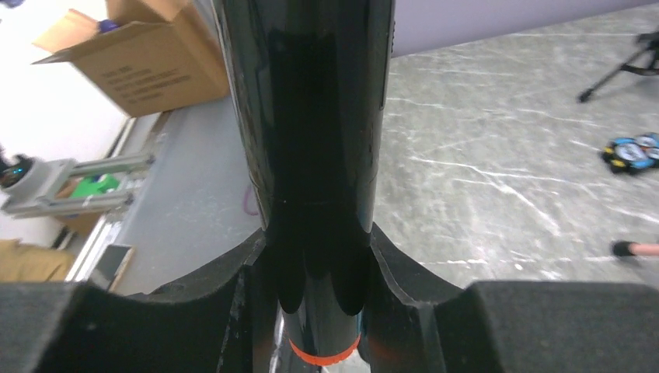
Input: What's the extra depth of the cardboard box at (x=133, y=58) beyond the small owl figurine at (x=631, y=151)? In cm, please.
Output: ~35.9 centimeters
Input: Estimate depth: the surface at (x=603, y=97). In cm, please.
Output: ~54.4 centimeters
Input: For this image, determine the depth of the surface at (x=31, y=194). In cm, please.
Output: ~82.2 centimeters
Input: Tell me the distance from the viewpoint to the surface at (x=224, y=23). In cm, please.
Output: ~6.9 centimeters
Input: The surface at (x=209, y=192) is less than 100 centimeters from camera, true? Reply YES or NO.
Output: YES
Input: I need to know which is nearer the camera, the surface at (x=612, y=261) or the surface at (x=571, y=35).
Output: the surface at (x=612, y=261)
Input: how far is it the cardboard box at (x=133, y=58) to the surface at (x=603, y=97)
In cm, please.
Output: ~98.5 centimeters
Input: Estimate how far the small owl figurine at (x=631, y=151) lies from the surface at (x=209, y=192) in the physical scene. In cm, please.
Output: ~71.4 centimeters
